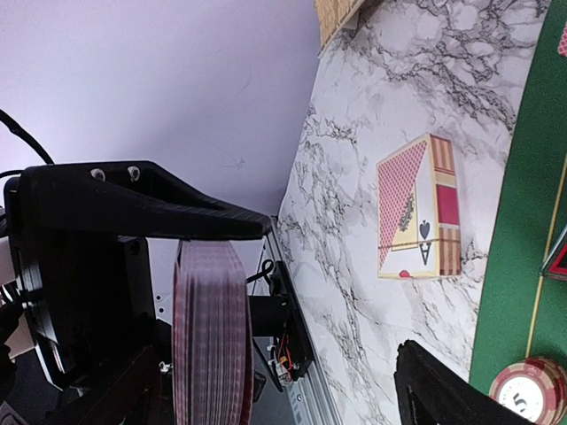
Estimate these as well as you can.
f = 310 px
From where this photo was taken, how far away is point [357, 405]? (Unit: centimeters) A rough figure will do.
About 24 cm.

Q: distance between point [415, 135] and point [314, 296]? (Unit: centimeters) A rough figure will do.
About 23 cm.

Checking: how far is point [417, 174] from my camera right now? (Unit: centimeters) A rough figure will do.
About 18 cm.

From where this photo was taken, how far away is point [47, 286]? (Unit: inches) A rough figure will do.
About 3 in.

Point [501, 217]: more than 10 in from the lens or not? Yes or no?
No.

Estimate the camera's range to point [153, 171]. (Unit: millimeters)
About 125 mm.

